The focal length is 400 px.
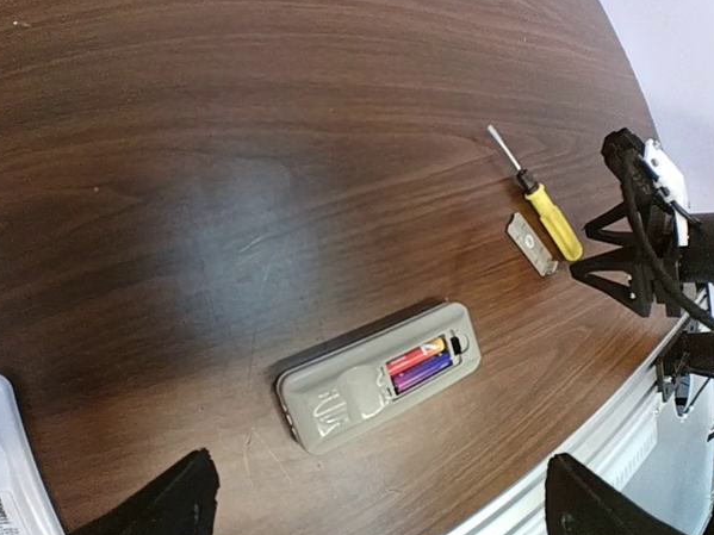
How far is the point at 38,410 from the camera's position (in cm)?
15.2

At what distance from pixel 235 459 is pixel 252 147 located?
0.579 ft

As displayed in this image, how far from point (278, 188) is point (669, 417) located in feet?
1.924

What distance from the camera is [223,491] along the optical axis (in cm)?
18.8

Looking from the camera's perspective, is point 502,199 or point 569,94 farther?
point 569,94

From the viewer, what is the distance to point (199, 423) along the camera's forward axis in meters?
0.190

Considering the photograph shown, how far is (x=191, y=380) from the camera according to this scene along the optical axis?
19.2cm

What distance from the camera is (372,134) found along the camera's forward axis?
26.3cm

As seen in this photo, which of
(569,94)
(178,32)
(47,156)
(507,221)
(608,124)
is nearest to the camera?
(47,156)

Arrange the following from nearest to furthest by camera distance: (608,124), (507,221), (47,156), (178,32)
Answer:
(47,156)
(178,32)
(507,221)
(608,124)

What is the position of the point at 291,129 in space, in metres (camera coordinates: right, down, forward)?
(-0.041, -0.085, 0.237)

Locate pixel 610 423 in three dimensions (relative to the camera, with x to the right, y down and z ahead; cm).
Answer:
(27.3, 16.9, 35.1)

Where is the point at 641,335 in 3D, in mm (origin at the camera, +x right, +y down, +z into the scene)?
(349, 83, 403)

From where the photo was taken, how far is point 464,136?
30.2 cm

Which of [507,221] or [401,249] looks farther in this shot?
[507,221]

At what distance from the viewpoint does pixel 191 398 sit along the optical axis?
19.1 centimetres

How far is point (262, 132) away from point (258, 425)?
0.169 meters

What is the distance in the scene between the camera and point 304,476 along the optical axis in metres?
0.210

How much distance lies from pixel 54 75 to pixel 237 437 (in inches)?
9.27

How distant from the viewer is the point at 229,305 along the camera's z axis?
0.680ft

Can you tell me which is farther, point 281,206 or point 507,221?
point 507,221

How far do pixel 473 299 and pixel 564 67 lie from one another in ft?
1.122

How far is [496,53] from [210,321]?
1.159 ft
